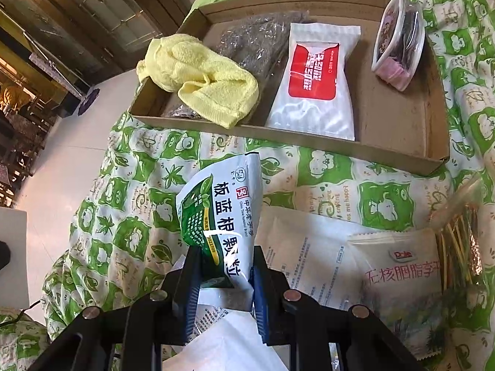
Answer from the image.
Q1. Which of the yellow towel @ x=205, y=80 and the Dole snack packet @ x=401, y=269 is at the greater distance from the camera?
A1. yellow towel

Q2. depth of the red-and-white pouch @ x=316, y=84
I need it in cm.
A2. 15.4

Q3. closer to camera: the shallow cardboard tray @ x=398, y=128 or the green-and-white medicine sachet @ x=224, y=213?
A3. green-and-white medicine sachet

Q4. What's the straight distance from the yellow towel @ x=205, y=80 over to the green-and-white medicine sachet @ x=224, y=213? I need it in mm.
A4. 130

